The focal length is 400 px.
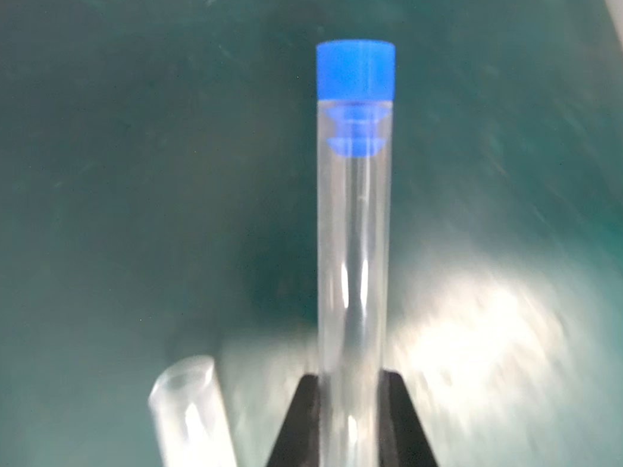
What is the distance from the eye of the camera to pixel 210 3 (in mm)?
95

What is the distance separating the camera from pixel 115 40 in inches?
3.87

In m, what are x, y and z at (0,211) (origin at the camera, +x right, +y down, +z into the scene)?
(-0.078, -0.006, 0.110)

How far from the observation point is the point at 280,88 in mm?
99

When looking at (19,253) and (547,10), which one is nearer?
(547,10)

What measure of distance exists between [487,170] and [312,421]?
70 millimetres

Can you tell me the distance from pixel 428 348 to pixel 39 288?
0.105m

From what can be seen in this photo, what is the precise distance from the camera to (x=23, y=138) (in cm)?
10.6

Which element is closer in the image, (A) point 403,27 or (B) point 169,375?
(A) point 403,27

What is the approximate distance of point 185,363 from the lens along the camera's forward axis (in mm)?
118

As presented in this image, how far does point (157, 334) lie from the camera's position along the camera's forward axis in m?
0.117

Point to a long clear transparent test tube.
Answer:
(351,234)

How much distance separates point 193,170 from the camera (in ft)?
0.345

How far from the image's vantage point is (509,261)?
0.106 meters

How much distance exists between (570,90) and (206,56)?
0.093 m

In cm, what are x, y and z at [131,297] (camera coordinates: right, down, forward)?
(-4.7, 1.5, 11.4)

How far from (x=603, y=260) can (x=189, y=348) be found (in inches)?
4.56
